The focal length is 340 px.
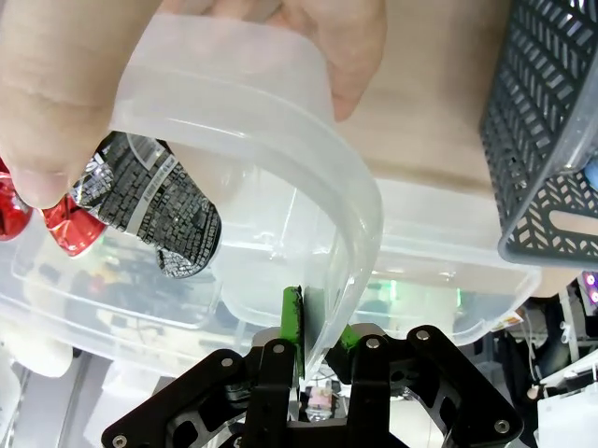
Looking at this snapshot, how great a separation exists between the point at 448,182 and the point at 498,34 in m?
0.161

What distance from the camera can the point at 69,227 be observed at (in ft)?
0.578

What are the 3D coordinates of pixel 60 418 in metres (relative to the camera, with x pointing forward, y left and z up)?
(2.213, 2.204, -1.734)

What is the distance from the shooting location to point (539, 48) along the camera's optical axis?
5.40 inches

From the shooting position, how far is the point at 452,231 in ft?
1.223

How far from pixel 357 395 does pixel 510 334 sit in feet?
8.854

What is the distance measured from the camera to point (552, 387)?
1166 mm

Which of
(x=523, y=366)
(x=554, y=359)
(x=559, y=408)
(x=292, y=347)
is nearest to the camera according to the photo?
(x=292, y=347)

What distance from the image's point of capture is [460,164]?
0.298 metres

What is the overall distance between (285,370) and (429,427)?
488 mm

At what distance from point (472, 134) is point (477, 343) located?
250.2 cm

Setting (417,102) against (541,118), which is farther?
(417,102)

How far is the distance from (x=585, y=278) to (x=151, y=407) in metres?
2.071

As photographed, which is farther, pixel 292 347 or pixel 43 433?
pixel 43 433

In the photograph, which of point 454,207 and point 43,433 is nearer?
point 454,207

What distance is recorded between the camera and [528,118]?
16.1cm

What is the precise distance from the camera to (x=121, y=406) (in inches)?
37.15

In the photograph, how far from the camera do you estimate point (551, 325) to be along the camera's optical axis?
6.027 ft

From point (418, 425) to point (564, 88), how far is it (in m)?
0.518

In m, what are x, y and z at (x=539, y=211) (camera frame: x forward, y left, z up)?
(0.227, -0.195, 0.016)

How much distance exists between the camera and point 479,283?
44.7 cm

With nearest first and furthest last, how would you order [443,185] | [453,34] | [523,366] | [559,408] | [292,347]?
[292,347], [453,34], [443,185], [559,408], [523,366]

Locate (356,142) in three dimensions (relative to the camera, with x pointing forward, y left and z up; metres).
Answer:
(0.299, -0.052, 0.080)
